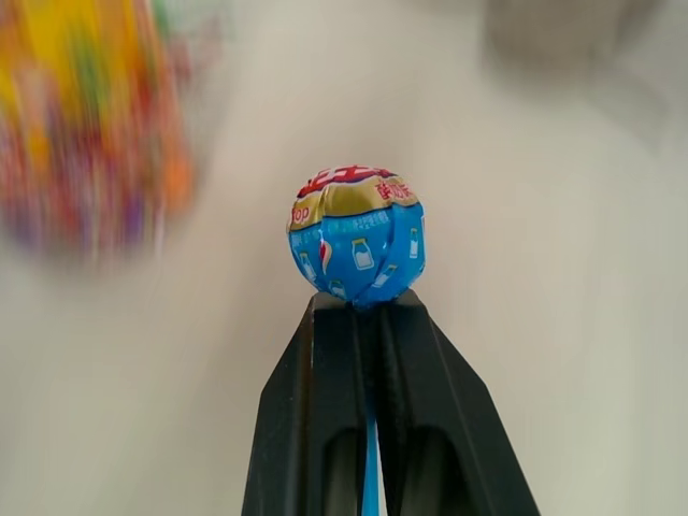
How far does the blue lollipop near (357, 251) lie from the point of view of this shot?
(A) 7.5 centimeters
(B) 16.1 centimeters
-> A
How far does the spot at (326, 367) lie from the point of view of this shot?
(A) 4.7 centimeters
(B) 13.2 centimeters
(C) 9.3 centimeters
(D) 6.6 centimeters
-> D
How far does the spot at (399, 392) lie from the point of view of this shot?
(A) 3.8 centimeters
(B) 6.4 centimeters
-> B
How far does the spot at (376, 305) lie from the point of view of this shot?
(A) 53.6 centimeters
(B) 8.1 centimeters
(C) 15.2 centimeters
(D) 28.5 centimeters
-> B
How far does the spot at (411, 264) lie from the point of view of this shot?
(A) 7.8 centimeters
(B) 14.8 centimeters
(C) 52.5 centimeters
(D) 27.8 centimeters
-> A
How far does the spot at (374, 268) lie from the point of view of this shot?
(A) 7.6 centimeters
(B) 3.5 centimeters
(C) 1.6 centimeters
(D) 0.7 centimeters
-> A
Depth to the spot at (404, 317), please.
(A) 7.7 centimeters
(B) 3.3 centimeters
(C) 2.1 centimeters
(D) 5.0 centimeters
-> A
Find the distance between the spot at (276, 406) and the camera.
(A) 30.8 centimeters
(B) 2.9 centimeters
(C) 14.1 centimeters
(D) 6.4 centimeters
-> D
